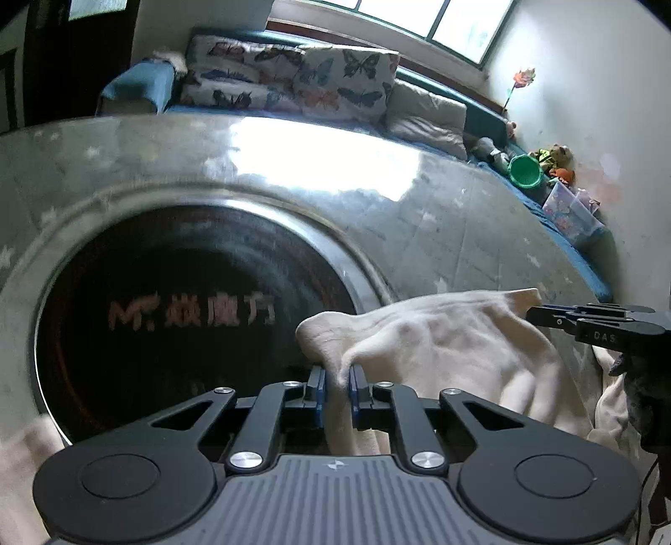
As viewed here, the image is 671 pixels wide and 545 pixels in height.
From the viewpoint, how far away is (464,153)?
5.612 feet

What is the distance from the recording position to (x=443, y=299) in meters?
0.250

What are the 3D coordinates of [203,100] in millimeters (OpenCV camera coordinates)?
(-609, -889, 1130)

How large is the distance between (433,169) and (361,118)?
1.318 metres

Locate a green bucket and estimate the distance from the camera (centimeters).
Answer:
(524,169), 173.1 centimeters

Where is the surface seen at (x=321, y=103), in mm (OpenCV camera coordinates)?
(-79, -996, 1402)

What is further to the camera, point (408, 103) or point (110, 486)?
point (408, 103)

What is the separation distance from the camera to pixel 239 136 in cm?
35.6

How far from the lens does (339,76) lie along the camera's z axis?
1382mm

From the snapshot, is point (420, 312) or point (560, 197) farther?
point (560, 197)

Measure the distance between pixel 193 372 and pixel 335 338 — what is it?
0.086 meters

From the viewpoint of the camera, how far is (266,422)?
76mm

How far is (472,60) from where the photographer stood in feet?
6.952

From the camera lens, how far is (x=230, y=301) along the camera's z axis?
0.205m

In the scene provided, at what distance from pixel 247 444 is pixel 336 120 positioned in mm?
1688

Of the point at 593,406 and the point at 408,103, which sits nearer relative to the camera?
the point at 593,406

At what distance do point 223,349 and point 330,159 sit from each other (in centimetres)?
29.6

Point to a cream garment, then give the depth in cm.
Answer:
[453,356], 20.9 cm

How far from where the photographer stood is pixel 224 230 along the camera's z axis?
24.4cm
